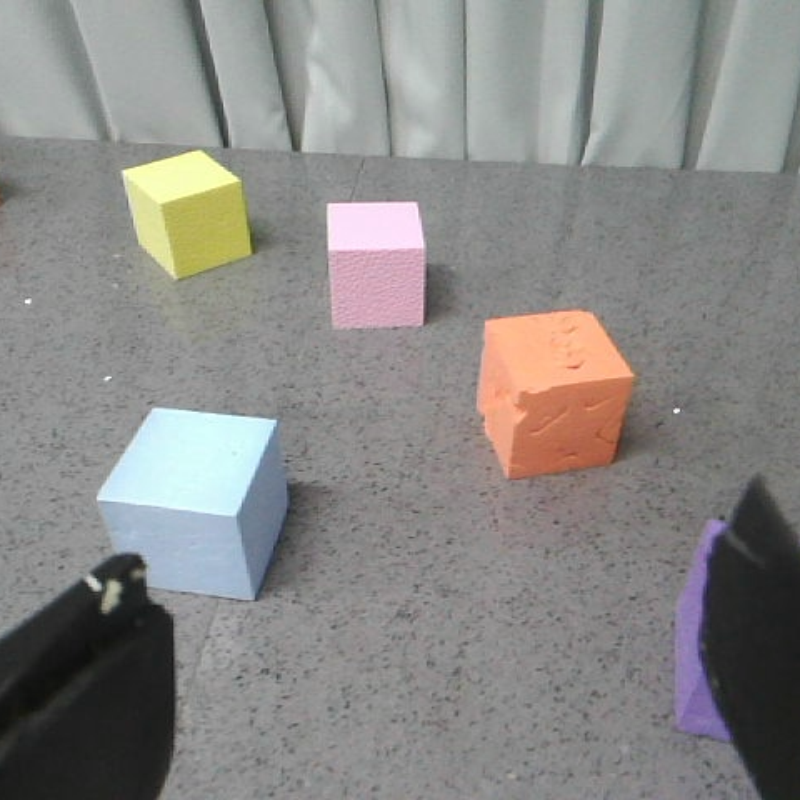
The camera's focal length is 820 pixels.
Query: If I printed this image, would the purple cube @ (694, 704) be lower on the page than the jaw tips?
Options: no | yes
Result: yes
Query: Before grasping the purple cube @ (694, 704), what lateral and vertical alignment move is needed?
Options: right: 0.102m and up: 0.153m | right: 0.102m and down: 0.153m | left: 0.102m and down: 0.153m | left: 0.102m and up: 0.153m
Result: right: 0.102m and down: 0.153m
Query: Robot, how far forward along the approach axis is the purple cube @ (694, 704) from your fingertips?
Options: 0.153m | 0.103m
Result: 0.153m
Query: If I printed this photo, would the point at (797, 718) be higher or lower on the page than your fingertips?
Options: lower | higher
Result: lower
